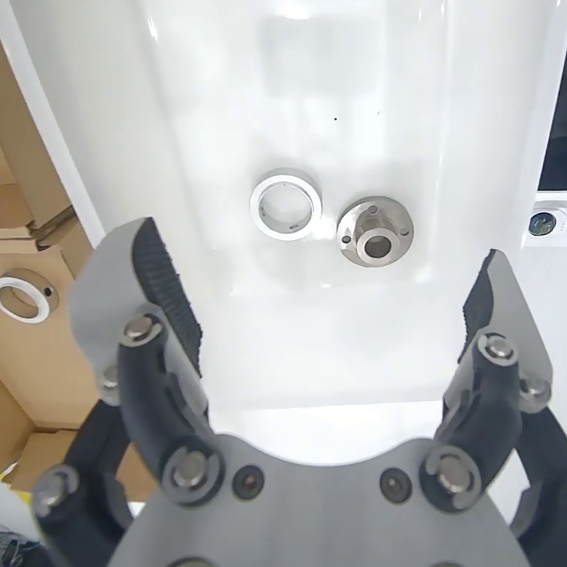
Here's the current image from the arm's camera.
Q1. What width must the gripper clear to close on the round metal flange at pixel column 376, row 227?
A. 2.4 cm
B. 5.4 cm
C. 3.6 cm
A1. B

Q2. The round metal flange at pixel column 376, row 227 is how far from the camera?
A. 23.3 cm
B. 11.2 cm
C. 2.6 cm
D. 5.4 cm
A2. A

